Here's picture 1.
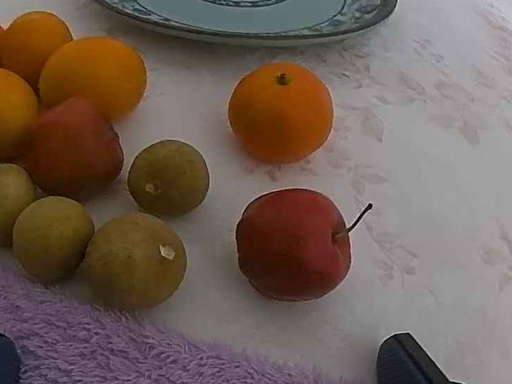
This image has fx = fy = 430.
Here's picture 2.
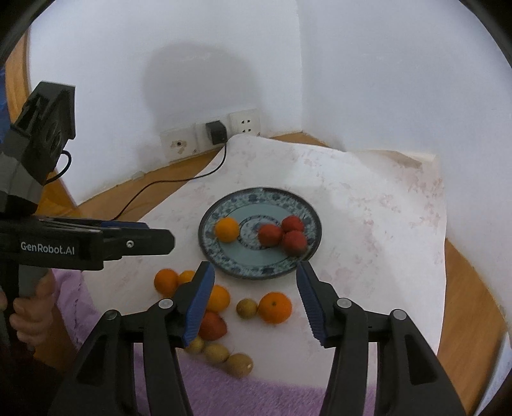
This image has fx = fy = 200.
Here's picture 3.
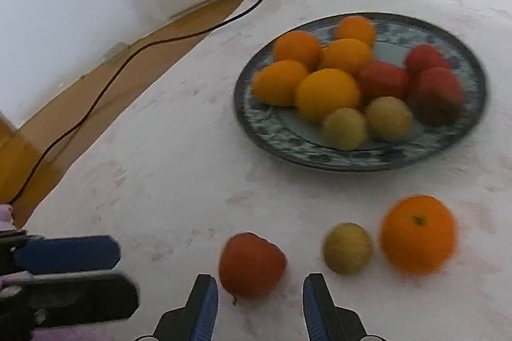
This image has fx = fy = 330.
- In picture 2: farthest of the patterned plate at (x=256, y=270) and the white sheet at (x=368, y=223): The white sheet
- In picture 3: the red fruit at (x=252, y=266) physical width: 31 mm
